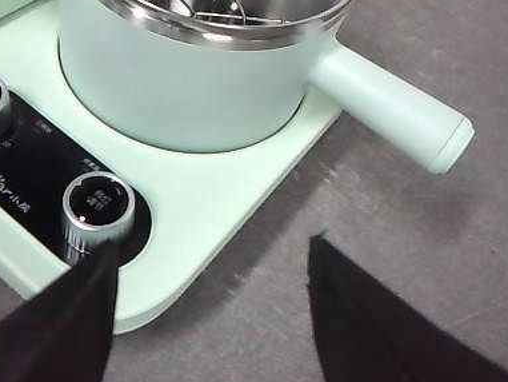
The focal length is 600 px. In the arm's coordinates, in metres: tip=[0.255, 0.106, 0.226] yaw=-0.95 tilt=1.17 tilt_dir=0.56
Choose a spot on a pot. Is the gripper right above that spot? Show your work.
Pot: at (176, 76)
Going straight down, the gripper lands: below the image
Gap right in the image: about -0.006 m
Gap up in the image: about 0.145 m
Image right, in the arm's axes = (cos(yaw), sin(yaw)) = (cos(-0.95), sin(-0.95)) = (0.582, -0.813)
Image up, in the arm's axes = (-sin(yaw), cos(yaw)) = (0.813, 0.582)
Move = gap right * image right + gap up * image up = -0.006 * (0.582, -0.813) + 0.145 * (0.813, 0.582) = (0.114, 0.089) m
New position = tip + move = (0.255, 0.106) + (0.114, 0.089) = (0.369, 0.195) m
Length of the move = sqrt(0.114^2 + 0.089^2) = 0.145 m
Lined up (within 0.02 m)? 0.145 >= 0.02, so no
